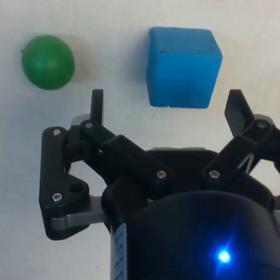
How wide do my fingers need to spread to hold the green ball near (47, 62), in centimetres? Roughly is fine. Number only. 4
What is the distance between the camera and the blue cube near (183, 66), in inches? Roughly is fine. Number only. 11
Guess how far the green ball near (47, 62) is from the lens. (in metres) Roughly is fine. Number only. 0.28
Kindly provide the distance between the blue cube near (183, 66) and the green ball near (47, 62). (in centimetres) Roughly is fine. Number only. 11
